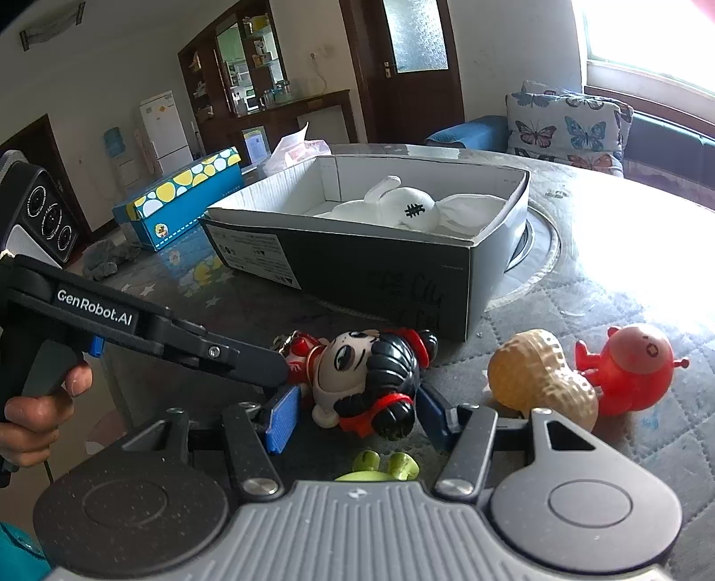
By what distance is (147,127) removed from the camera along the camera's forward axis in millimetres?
3145

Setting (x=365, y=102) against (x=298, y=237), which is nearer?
(x=298, y=237)

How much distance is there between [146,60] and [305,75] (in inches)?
114.52

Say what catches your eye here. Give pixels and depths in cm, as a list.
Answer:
- white plush rabbit (411,207): 29.8 cm
- red pig toy (634,362): 12.7 cm
- peanut-shaped toy (541,384): 14.3 cm
- blue spotted box (183,196): 47.9 cm
- doll figurine (370,380): 13.2 cm
- open cardboard box (393,272): 20.8 cm

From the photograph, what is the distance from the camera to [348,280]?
23.9cm

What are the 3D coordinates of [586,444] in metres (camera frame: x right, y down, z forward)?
(0.056, 0.033, 0.062)

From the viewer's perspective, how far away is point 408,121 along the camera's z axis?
90.63 inches

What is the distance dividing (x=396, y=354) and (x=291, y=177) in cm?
33.3

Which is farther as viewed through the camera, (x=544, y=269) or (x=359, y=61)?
(x=359, y=61)

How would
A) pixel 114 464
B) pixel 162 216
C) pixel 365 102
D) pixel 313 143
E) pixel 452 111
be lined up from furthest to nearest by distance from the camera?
pixel 365 102, pixel 452 111, pixel 313 143, pixel 162 216, pixel 114 464

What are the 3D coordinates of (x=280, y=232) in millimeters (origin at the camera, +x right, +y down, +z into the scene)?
(-57, -57, 241)

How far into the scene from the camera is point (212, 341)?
5.57 inches

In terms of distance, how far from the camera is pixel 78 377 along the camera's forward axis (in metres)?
0.125

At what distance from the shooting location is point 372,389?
13.1cm

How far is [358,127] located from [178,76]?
334.5 cm

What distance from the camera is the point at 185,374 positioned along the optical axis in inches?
9.58

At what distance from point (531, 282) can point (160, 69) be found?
5.348m

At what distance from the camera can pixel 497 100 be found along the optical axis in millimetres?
1602
